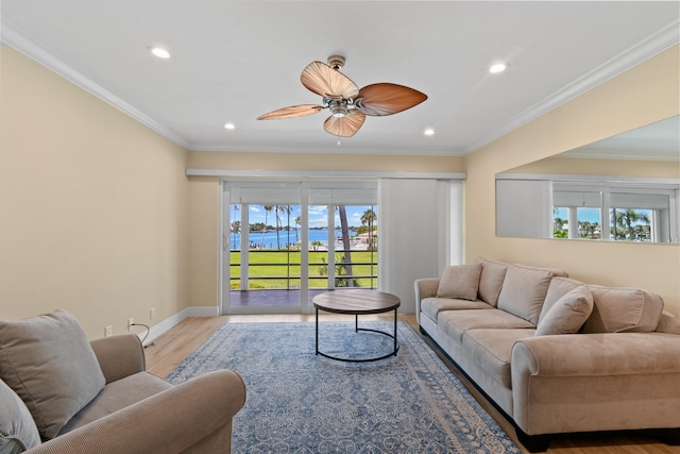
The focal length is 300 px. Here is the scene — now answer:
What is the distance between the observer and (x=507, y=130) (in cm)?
348

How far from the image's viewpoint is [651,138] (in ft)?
6.66

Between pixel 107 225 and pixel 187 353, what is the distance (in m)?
1.43

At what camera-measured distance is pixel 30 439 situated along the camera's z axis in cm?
96

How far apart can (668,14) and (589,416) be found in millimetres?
2293

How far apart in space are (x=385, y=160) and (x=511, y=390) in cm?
338

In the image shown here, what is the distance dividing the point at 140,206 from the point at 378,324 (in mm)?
3092

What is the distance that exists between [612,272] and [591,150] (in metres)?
0.98

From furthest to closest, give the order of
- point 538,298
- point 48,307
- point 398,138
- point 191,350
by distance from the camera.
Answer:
point 398,138 > point 191,350 > point 538,298 > point 48,307

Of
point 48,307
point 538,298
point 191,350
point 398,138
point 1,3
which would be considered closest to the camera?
point 1,3

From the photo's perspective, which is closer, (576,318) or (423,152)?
(576,318)

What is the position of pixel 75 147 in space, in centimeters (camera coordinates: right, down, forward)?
(-209, -63, 237)

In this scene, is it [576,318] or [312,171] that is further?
[312,171]

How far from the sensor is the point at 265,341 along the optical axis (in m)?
3.30

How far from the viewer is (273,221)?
15.2 feet

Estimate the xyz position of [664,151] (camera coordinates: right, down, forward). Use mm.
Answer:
(2128, -494, 1968)

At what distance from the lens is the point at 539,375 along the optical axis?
5.46 feet

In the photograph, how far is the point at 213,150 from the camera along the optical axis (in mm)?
4340

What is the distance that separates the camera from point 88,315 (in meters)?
2.51

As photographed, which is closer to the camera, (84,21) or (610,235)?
(84,21)

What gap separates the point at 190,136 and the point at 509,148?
398 cm

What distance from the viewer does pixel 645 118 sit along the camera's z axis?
2021 millimetres

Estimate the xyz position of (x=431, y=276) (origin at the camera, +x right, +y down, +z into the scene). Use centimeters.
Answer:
(138, 75, 452)
